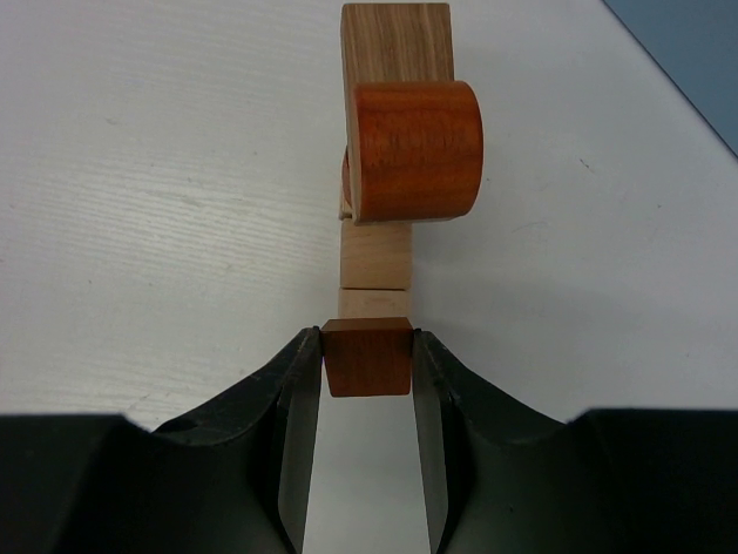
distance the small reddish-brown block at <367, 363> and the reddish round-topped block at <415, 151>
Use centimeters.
Estimated: 7.4 centimeters.
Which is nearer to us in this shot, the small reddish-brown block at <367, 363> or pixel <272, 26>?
The nearer one is the small reddish-brown block at <367, 363>.
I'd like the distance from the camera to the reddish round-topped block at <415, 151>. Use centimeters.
It's roughly 11.0 centimeters from the lens.
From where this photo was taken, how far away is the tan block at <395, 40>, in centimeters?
That's 12.6 centimeters.
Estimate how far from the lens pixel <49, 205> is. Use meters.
About 0.211 meters.
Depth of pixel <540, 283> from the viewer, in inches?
I'd say 9.4 inches.
